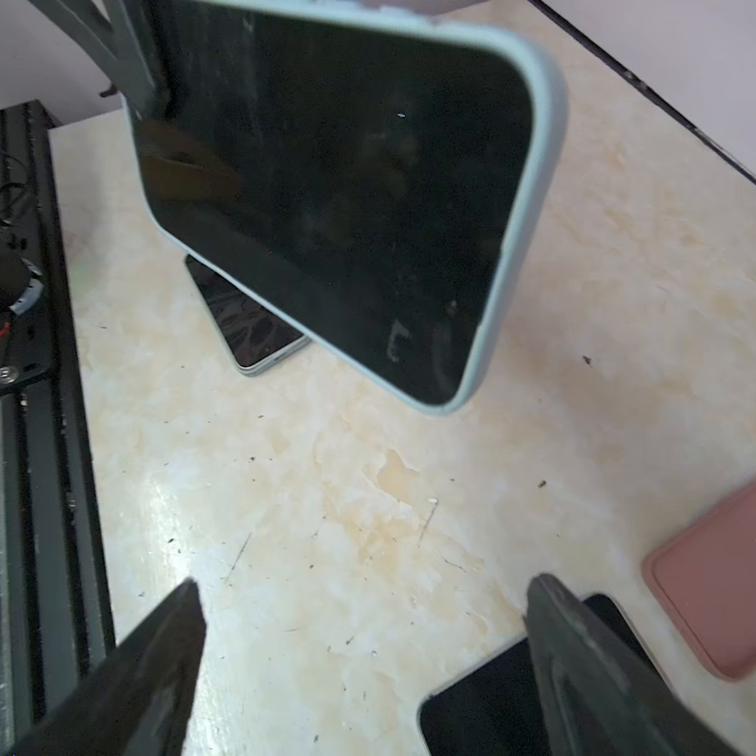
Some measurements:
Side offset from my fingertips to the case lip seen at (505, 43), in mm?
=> 21 mm right.
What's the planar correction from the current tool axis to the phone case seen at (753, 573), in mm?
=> 265 mm right, 162 mm down.
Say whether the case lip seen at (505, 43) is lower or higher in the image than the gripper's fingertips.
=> Higher.
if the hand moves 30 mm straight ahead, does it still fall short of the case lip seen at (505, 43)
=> No.
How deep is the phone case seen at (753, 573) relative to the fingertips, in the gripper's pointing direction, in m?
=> Around 0.140 m.
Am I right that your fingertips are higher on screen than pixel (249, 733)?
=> Yes.
